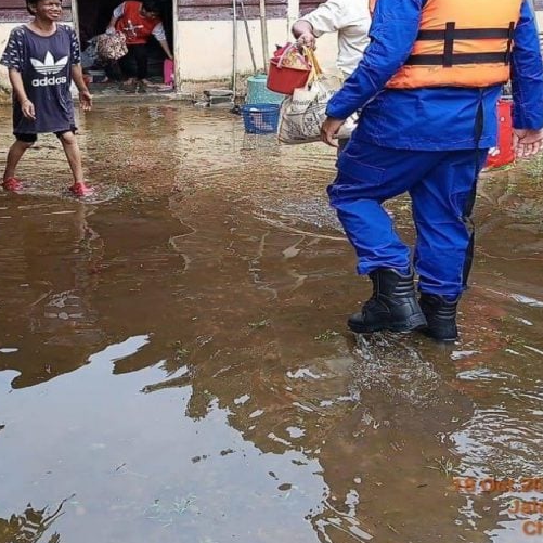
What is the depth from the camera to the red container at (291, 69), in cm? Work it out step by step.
Opposite edges: (289, 42), (289, 95)
Actual size across the line of sight ≈ 28.0 cm
Size in pixels = 95 − 42 = 53 px
Focal length ≈ 740 px
Distance from the camera = focal length × actual size / size in pixels = 740 × 28.0 / 53 = 390.9 cm
